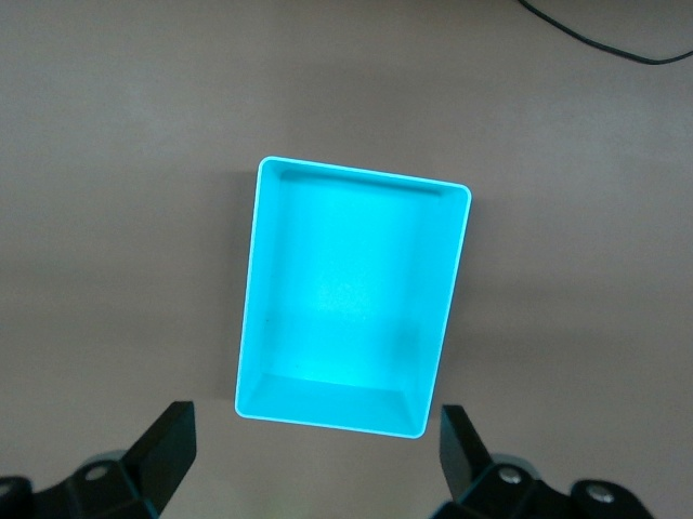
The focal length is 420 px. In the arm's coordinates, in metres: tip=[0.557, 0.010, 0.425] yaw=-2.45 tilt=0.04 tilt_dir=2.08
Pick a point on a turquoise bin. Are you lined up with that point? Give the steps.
Turquoise bin: at (357, 248)
Spot straight below the gripper: (340, 256)
Offset right in the picture ≈ 0.024 m
Offset up in the picture ≈ 0.011 m
Picture right, in the arm's axes = (cos(yaw), sin(yaw)) = (cos(-2.45), sin(-2.45)) = (-0.770, -0.638)
Picture up, in the arm's axes = (-sin(yaw), cos(yaw)) = (0.638, -0.770)
Move = offset right · picture right + offset up · picture up = 0.024 · (-0.770, -0.638) + 0.011 · (0.638, -0.770) = (-0.011, -0.024) m
New position = tip + move = (0.557, 0.010) + (-0.011, -0.024) = (0.546, -0.014) m
Length of the move = √((-0.011)² + (-0.024)²) = 0.026 m
Lined up (within 0.02 m)? 0.026 ≥ 0.02, so no
